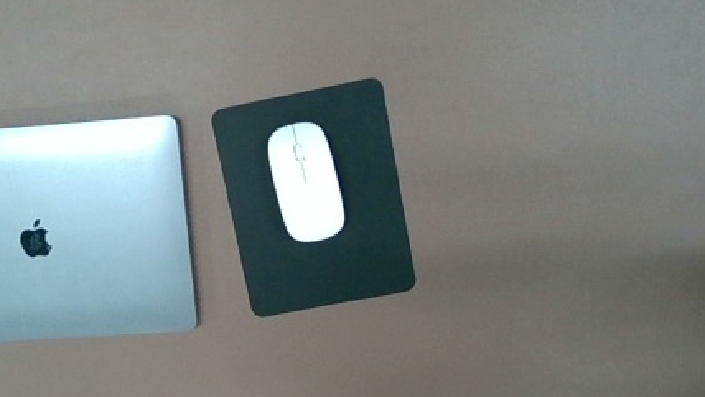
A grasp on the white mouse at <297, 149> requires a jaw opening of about 5.8 centimetres.
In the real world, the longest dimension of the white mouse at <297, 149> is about 11.1 centimetres.
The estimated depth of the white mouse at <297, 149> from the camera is 59.0 centimetres.
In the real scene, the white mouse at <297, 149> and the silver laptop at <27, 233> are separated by 27.7 centimetres, point to point.
